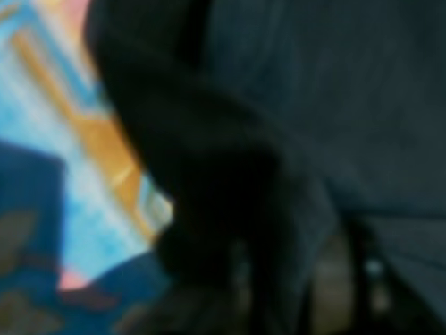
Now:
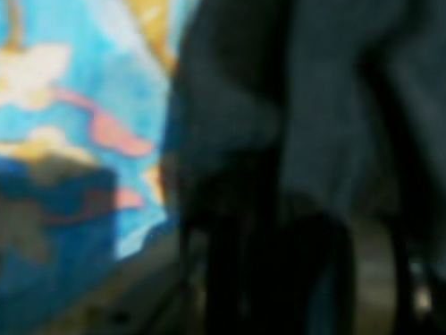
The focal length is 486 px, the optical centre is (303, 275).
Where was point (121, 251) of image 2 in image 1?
out of view
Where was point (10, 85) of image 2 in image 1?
out of view
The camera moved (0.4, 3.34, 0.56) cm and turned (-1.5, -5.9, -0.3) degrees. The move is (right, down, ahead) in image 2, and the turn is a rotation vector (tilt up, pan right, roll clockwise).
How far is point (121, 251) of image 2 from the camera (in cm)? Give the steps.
In image 1: out of view, so can't triangulate
Estimated depth ≈ 11.7 cm
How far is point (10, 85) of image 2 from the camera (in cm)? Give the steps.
In image 1: out of view, so can't triangulate
Estimated depth ≈ 10.4 cm
